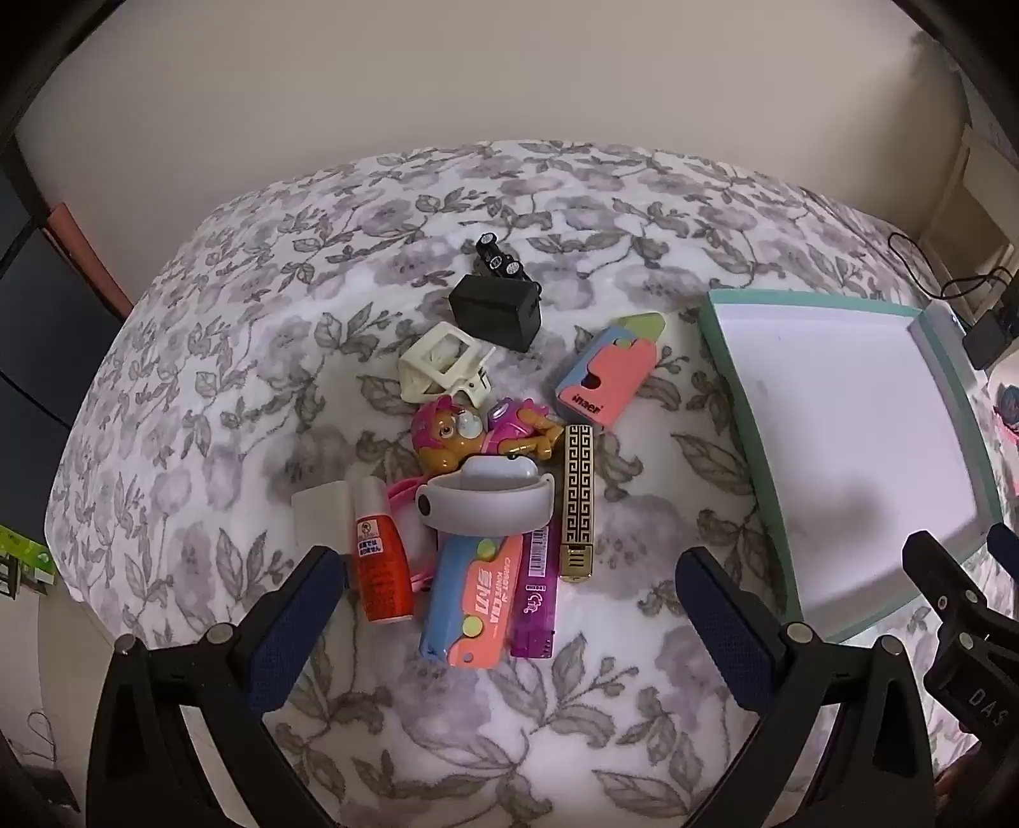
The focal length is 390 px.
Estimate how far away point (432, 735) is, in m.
0.156
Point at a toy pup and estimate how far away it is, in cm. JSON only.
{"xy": [472, 437], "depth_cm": 20.0}
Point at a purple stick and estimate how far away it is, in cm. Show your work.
Location: (535, 599)
Edge pixels: (516, 586), (557, 590)
Apparent span = sqrt((557 - 516)^2 + (590 - 586)^2) = 41 px
Real span ≈ 2.0 cm
Depth = focal length * real span / apparent span = 390 * 2.0 / 41 = 19.0 cm
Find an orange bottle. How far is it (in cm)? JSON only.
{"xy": [381, 567], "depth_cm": 16.9}
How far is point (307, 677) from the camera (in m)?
0.173
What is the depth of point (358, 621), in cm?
18.8
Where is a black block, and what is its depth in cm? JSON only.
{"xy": [497, 313], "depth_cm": 22.7}
